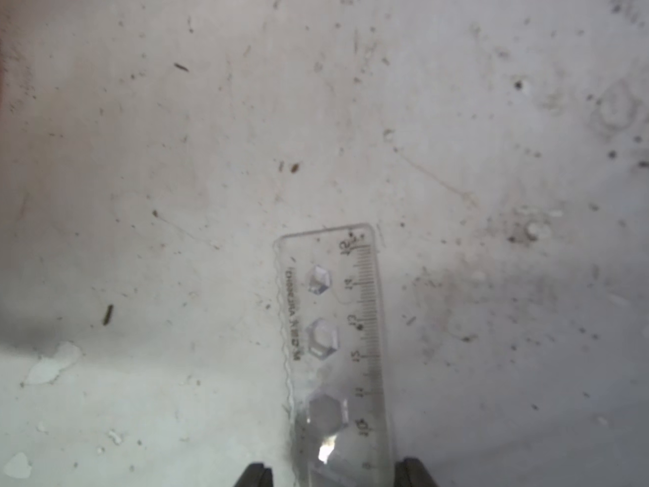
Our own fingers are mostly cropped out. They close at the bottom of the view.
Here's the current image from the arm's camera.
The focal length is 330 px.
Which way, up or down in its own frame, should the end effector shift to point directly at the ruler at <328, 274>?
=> up
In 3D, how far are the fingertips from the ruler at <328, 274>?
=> 2.2 in
